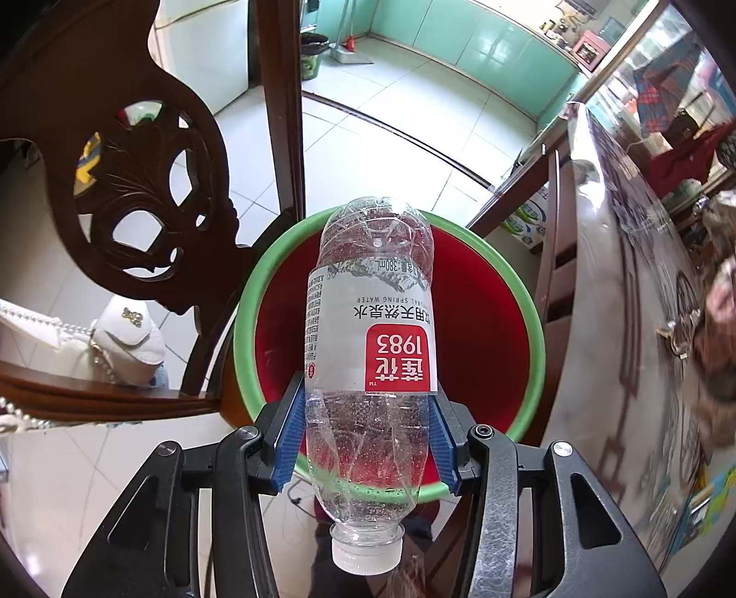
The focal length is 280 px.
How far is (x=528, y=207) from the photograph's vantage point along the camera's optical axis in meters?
0.979

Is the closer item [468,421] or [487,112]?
[468,421]

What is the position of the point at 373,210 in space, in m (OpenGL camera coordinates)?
(0.005, 0.041, -0.121)

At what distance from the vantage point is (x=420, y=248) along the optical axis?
12.1cm

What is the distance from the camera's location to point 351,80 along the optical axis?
4.328ft

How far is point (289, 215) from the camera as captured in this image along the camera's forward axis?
0.412 m

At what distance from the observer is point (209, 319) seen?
311 mm

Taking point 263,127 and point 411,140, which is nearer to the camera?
point 263,127

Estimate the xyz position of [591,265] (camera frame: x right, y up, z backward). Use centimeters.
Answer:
(20.8, 3.4, -19.5)

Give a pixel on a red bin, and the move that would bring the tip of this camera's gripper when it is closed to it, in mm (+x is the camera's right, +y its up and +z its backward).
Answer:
[488,322], offset (125, 14, -131)

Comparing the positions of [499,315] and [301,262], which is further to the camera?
[499,315]

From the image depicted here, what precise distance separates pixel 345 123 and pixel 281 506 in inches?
61.81

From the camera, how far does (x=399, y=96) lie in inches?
53.03

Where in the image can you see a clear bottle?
(370, 350)

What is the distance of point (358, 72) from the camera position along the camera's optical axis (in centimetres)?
136.8

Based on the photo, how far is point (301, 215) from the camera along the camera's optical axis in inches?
16.40

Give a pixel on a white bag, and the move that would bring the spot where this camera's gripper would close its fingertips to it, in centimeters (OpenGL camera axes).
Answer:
(124, 341), offset (-22.7, -0.2, -6.5)

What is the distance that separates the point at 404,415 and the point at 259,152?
1234 mm

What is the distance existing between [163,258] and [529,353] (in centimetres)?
32.7

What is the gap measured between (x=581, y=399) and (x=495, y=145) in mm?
1740
